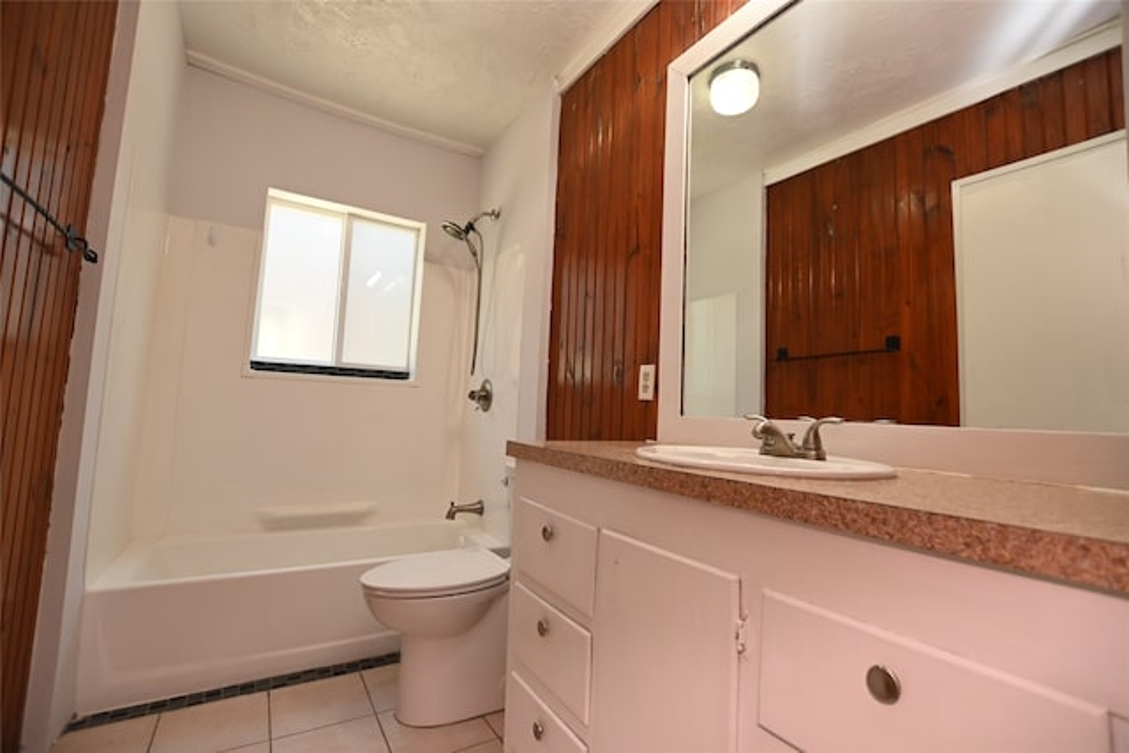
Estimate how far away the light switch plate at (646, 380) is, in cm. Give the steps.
Edges: (647, 364), (646, 401)
True size ~ 12.5 cm
Size in pixels = sqrt((647 - 646)**2 + (401 - 364)**2) = 37 px
Focal length ~ 500 px
Distance = focal length * true size / size in pixels = 500 * 12.5 / 37 = 168.9 cm
